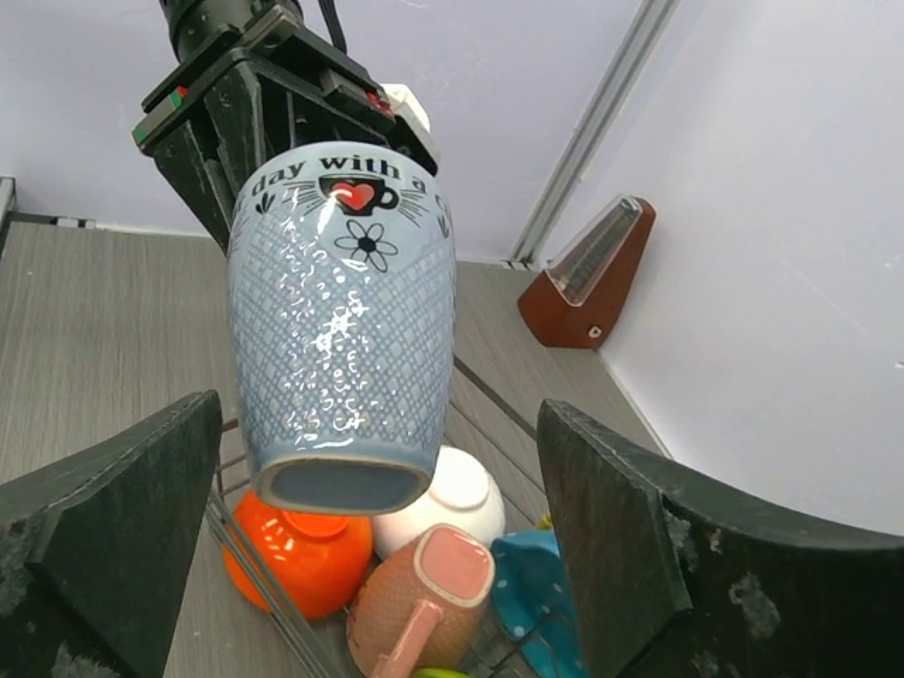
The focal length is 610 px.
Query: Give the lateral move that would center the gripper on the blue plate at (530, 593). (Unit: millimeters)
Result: right by 104 millimeters
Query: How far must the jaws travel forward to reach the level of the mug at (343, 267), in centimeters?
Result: 2.7 centimeters
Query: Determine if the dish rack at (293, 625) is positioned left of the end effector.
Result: yes
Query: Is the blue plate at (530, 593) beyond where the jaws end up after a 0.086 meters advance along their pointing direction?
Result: no
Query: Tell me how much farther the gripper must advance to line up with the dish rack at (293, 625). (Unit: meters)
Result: 0.028 meters
